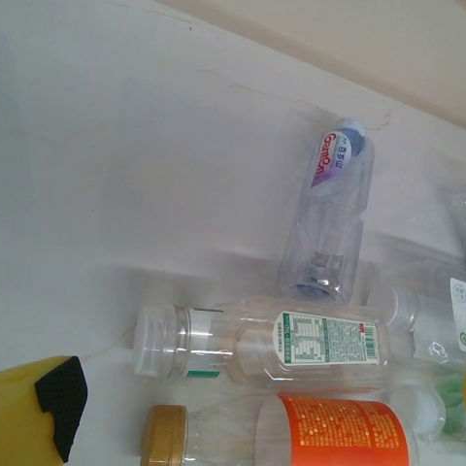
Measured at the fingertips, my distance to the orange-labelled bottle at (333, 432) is 146mm.
